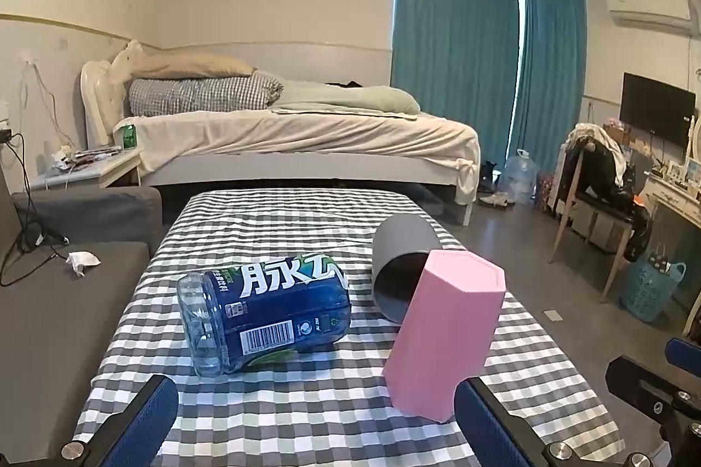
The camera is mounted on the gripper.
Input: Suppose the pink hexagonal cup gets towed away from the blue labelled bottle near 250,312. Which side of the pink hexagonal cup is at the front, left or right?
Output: right
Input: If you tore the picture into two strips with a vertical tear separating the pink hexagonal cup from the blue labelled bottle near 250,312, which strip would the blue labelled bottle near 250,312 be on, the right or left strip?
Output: left
